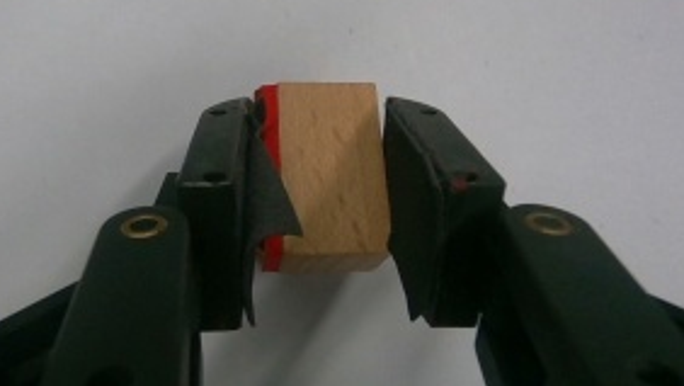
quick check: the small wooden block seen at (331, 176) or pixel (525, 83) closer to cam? The closer one is the small wooden block seen at (331, 176).
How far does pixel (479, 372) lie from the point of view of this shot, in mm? About 115 millimetres from the camera.
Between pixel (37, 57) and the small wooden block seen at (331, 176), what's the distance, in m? It's about 0.077 metres.
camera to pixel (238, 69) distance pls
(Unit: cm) Somewhere near 12.5 centimetres.
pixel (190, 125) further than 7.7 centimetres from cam Yes
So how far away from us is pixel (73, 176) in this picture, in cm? Looks like 11.0 centimetres.
